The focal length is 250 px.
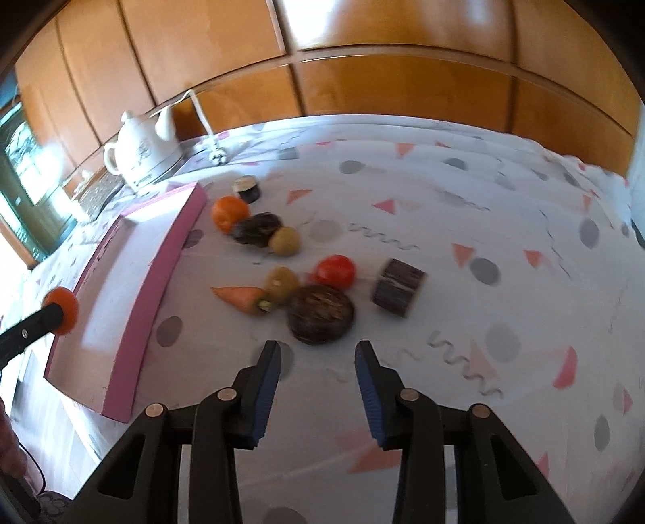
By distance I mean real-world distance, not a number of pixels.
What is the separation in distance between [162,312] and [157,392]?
7.9 centimetres

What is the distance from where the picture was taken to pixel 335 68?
1.008 feet

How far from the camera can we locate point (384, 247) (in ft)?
0.69

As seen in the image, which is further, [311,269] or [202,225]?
[202,225]

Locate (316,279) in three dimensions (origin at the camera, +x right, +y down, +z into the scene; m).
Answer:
(0.000, -0.001, 0.187)

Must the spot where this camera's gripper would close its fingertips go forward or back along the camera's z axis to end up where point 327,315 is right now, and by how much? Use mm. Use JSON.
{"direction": "forward", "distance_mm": 27}

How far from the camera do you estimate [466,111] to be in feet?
0.96

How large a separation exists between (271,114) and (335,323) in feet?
1.49

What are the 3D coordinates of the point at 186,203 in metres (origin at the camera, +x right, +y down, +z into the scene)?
(-0.158, -0.094, 0.262)

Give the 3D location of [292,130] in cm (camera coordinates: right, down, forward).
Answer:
(-4.4, -27.5, 39.2)

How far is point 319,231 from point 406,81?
1.067 feet

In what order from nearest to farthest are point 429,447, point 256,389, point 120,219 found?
point 429,447 < point 256,389 < point 120,219

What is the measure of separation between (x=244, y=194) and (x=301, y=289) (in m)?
0.17

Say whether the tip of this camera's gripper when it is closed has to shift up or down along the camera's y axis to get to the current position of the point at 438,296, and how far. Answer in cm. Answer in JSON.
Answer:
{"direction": "up", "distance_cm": 2.5}

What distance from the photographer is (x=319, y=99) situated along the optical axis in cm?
36.6

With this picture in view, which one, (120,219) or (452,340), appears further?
(120,219)

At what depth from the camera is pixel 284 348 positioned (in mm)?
168

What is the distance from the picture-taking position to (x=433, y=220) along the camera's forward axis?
8.73 inches

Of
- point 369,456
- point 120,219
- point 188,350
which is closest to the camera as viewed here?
point 369,456

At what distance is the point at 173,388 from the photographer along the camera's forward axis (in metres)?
0.16

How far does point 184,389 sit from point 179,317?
0.225 feet

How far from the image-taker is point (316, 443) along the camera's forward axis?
0.12 meters

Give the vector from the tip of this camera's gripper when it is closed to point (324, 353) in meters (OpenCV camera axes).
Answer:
(0.004, 0.012, 0.032)

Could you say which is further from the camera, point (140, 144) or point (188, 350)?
point (140, 144)

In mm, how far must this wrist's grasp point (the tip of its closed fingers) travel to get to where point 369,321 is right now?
56

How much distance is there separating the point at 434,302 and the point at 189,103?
61.2 centimetres

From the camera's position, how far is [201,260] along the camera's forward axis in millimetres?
236
